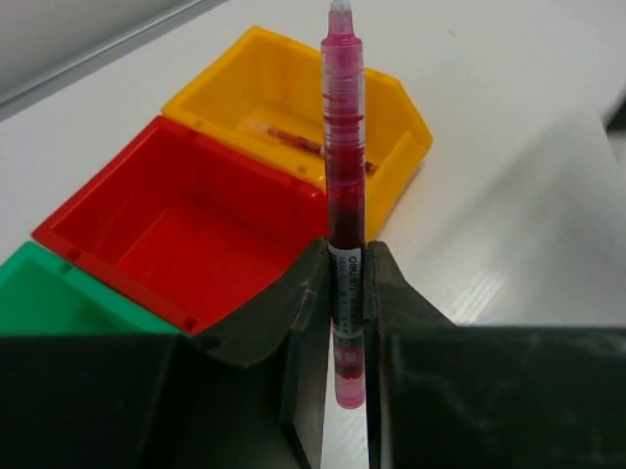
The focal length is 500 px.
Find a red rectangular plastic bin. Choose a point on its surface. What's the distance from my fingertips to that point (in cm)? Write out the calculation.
Where the fingertips would meet: pixel (347, 251), depth ≈ 14.9 cm
Red rectangular plastic bin: pixel (184, 224), depth ≈ 39.4 cm
Forward = object depth - fingertip depth = 39.4 - 14.9 = 24.5 cm
Right of the fingertips ≈ -14.0 cm
Down from the fingertips ≈ 0.6 cm
Straight-line distance = sqrt(forward^2 + right^2 + down^2) = sqrt(24.5^2 + (-14.0)^2 + 0.6^2) = 28.2 cm
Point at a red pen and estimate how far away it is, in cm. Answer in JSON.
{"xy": [342, 50], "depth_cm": 10.4}
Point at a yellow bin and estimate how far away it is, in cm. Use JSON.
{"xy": [255, 100], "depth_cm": 45.8}
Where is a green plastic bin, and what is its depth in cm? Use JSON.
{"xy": [36, 294], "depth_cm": 31.1}
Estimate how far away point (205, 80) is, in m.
0.384
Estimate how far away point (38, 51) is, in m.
0.514
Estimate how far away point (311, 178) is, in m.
0.333
